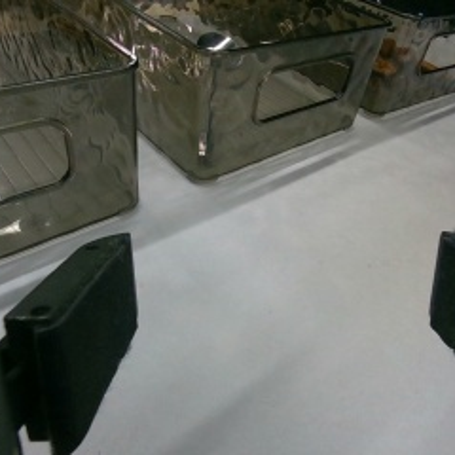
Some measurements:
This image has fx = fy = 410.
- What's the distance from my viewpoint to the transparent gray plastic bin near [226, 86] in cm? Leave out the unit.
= 20.2
